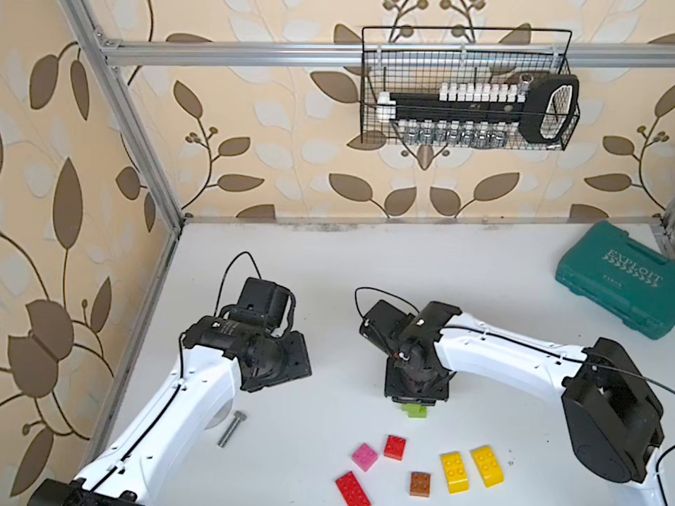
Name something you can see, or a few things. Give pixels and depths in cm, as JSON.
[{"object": "green plastic tool case", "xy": [634, 283], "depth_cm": 105.1}, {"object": "yellow lego brick", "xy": [458, 482], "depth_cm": 84.6}, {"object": "steel bolt", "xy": [237, 416], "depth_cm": 91.5}, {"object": "long red lego", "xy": [351, 492], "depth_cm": 82.9}, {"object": "pink lego brick", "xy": [365, 457], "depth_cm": 86.5}, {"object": "orange lego brick", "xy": [419, 483], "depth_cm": 83.5}]
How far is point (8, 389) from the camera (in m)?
0.751
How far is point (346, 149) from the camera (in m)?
1.106
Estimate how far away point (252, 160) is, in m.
1.130
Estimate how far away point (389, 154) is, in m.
1.124
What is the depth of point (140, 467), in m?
0.443
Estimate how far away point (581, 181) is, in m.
1.179
